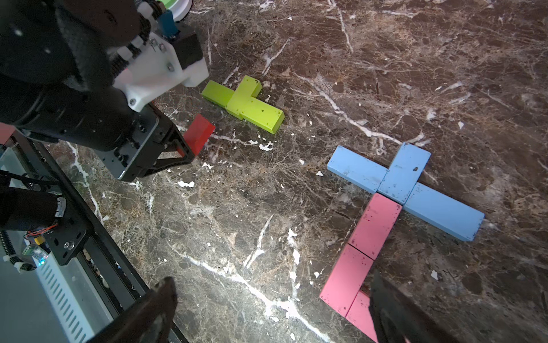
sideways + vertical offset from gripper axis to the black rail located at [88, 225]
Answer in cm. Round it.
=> left 31, then down 13
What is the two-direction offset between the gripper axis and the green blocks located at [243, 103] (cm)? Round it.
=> left 4, then up 5
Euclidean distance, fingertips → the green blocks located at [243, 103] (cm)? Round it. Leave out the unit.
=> 25
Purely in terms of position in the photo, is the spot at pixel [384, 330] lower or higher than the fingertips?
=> Lower
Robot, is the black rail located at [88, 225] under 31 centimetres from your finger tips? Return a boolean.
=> False
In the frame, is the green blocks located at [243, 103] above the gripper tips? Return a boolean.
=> True
